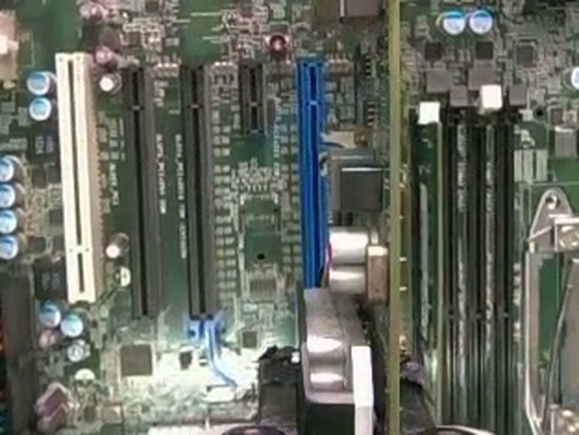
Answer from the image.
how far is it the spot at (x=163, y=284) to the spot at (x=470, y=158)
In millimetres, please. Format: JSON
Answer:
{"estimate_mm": 119}
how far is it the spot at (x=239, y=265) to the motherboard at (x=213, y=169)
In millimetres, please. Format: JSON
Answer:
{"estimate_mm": 36}
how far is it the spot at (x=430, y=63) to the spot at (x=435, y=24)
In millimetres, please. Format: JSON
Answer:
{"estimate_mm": 14}
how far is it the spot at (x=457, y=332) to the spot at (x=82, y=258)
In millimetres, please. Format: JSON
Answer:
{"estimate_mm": 137}
